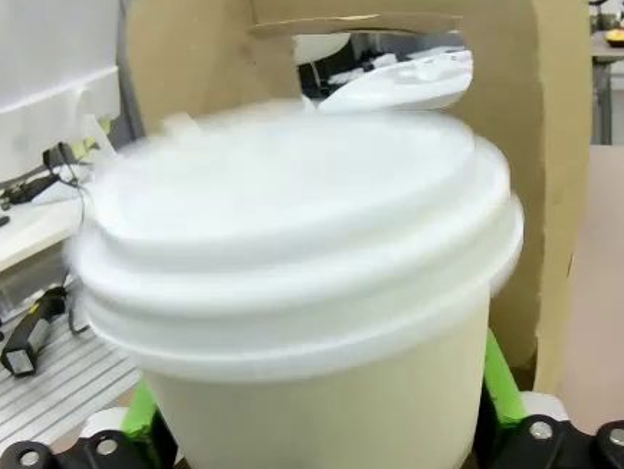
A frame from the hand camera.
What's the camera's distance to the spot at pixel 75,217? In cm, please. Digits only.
84.0
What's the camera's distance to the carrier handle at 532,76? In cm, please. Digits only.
12.0
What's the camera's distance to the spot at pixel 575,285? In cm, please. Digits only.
35.2
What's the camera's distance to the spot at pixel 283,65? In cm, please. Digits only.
16.7
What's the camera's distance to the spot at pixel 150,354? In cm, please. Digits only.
7.6
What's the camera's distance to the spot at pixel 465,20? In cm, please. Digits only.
12.1
